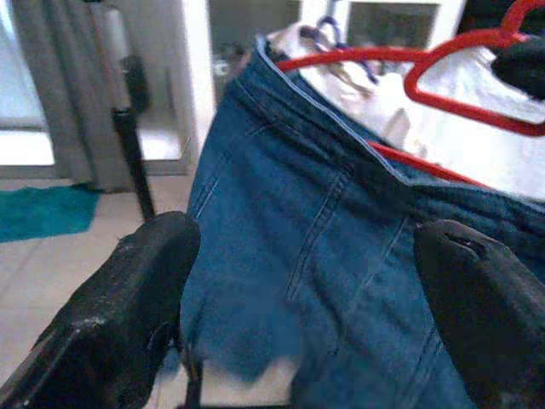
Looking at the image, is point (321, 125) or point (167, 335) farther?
point (321, 125)

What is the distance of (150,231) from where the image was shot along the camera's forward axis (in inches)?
3.21

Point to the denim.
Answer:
(324,256)

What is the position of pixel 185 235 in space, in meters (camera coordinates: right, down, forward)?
(-0.023, 0.008, 0.087)

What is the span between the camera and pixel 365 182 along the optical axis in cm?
22.9

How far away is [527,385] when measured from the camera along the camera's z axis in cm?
6.2

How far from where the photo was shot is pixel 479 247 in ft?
0.250

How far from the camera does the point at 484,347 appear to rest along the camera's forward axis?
70 mm

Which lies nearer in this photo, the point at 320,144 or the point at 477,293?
the point at 477,293

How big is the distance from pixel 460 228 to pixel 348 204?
15.9cm

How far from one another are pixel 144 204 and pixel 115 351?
1.590ft

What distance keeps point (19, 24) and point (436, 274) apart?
125.7cm

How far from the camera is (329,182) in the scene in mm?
247

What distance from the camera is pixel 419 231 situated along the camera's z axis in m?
0.098

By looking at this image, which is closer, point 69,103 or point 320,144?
point 320,144

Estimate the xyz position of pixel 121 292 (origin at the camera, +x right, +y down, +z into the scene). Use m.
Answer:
(-0.028, 0.016, 0.062)

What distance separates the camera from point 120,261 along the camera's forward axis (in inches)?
2.77

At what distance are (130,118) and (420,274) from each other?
1.475 ft
